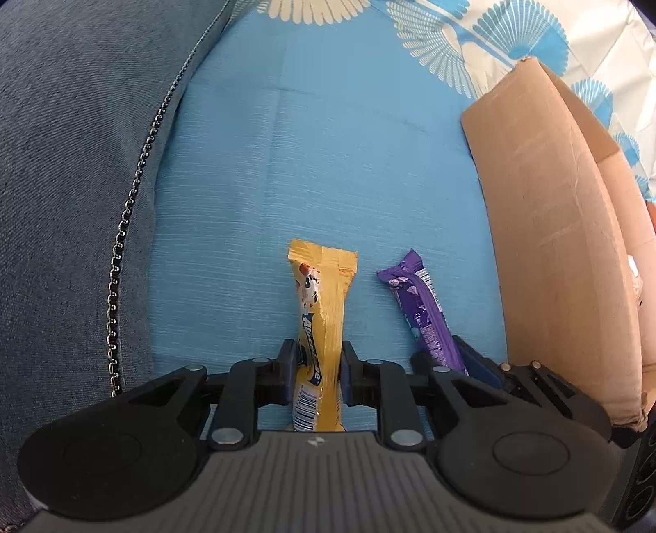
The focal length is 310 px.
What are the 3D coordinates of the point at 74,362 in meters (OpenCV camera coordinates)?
(-0.087, 0.032, 0.079)

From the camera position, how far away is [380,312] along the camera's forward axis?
19.4 cm

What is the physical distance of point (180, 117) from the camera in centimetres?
19.1

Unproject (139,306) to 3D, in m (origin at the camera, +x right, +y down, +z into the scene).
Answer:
(-0.095, 0.018, 0.141)

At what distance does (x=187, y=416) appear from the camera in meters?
0.07

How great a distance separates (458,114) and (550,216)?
0.18 metres

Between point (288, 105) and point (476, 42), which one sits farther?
point (476, 42)

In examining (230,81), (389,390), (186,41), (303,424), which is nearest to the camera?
(389,390)

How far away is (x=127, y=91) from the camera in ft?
0.31

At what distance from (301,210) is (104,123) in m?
0.13

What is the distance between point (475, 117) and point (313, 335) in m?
0.31

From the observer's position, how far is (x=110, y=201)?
0.362 feet

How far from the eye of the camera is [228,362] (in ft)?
0.51

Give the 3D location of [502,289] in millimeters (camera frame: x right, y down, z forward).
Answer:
(171, 15, 247)

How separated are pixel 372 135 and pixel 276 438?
0.795ft

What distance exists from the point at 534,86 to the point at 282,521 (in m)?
0.34

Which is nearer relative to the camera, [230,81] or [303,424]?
[303,424]

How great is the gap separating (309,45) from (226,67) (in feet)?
0.31

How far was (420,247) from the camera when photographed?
221mm

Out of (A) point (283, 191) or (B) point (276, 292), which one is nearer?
(B) point (276, 292)

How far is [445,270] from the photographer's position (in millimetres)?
222

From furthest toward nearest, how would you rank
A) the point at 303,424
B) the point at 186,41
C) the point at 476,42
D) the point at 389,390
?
the point at 476,42 → the point at 186,41 → the point at 303,424 → the point at 389,390

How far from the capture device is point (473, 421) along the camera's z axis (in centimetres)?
6.1
